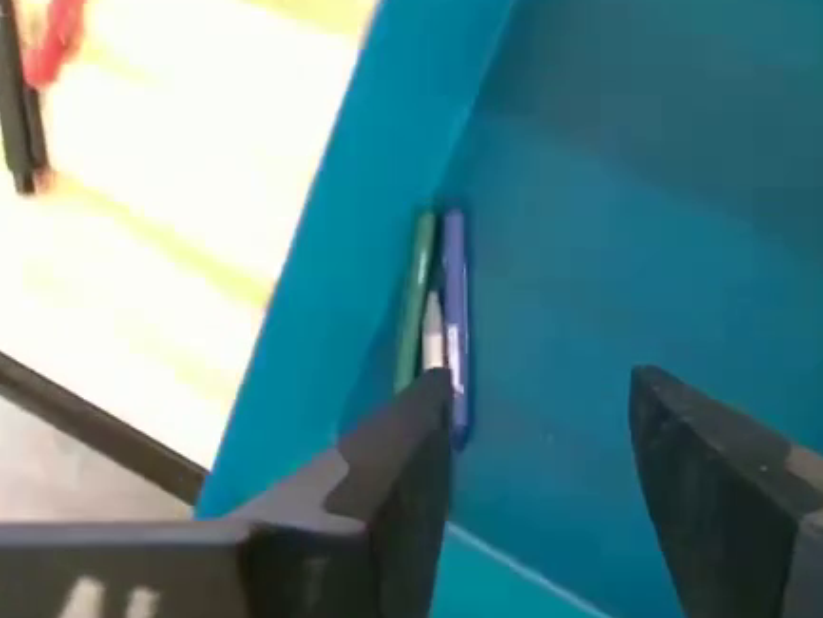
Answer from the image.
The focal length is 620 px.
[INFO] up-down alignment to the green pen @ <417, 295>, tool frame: Down 2.1 centimetres
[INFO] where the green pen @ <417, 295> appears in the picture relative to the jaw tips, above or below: Above
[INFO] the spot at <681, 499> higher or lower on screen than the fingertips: Lower
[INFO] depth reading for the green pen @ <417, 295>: 21.2 centimetres
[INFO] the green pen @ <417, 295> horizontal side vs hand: Left
